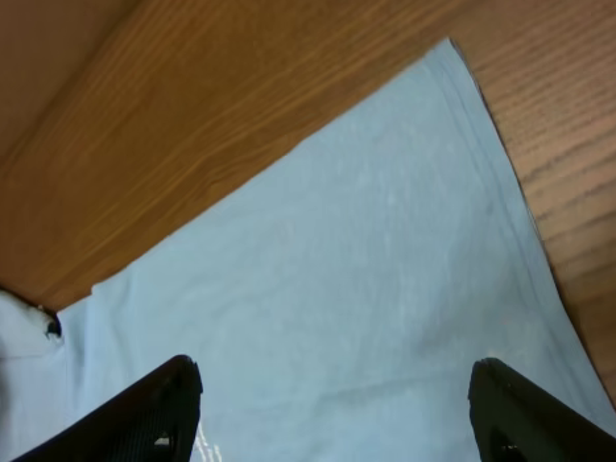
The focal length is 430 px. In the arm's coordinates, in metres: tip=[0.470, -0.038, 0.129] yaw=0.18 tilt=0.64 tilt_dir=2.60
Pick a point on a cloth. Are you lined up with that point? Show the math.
Cloth: pixel (356, 277)
Going straight down, the gripper lands at: (468, 288)
Gap right in the image ≈ -0.063 m
Gap up in the image ≈ 0.001 m
Image right, in the arm's axes = (cos(yaw), sin(yaw)) = (cos(0.18), sin(0.18)) = (0.984, 0.179)
Image up, in the arm's axes = (-sin(yaw), cos(yaw)) = (-0.179, 0.984)
Move = gap right * image right + gap up * image up = -0.063 * (0.984, 0.179) + 0.001 * (-0.179, 0.984) = (-0.062, -0.010) m
Target = tip + move = (0.470, -0.038) + (-0.062, -0.010) = (0.408, -0.048) m
Length of the move = sqrt((-0.062)^2 + (-0.010)^2) = 0.063 m
Lined up (within 0.02 m)? 0.063 >= 0.02, so no
